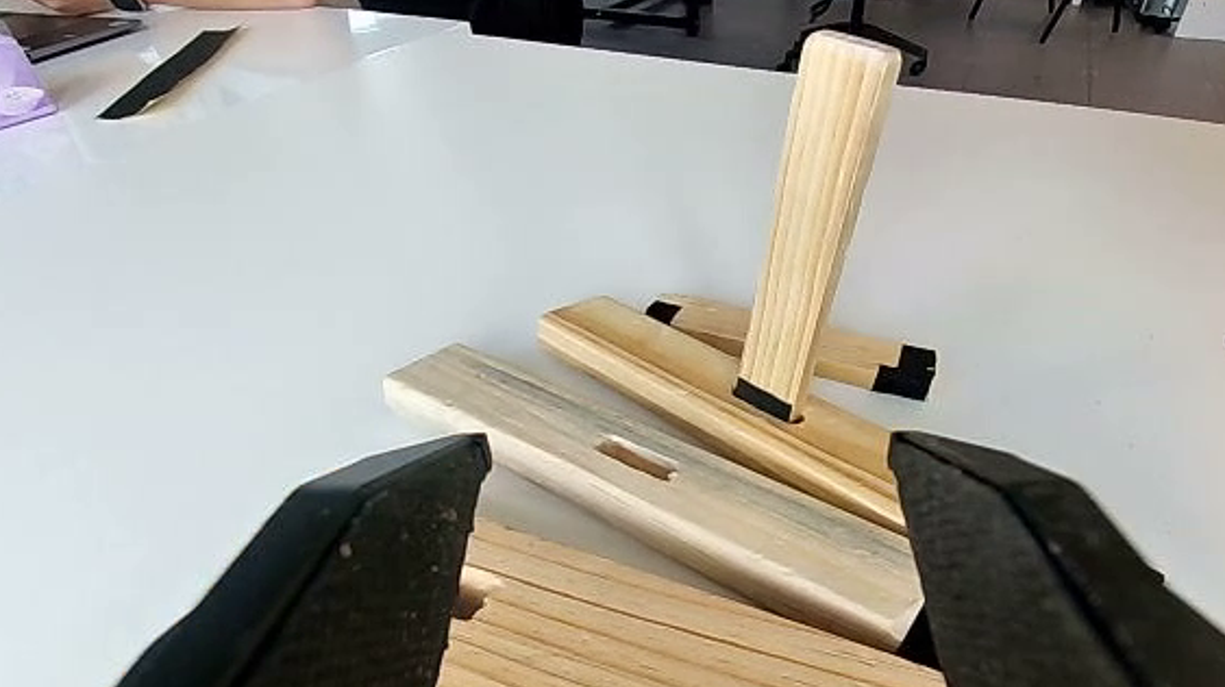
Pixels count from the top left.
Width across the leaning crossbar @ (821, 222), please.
2.5 centimetres.
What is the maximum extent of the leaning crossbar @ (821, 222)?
12.1 centimetres.
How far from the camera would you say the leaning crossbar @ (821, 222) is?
20.2 centimetres.
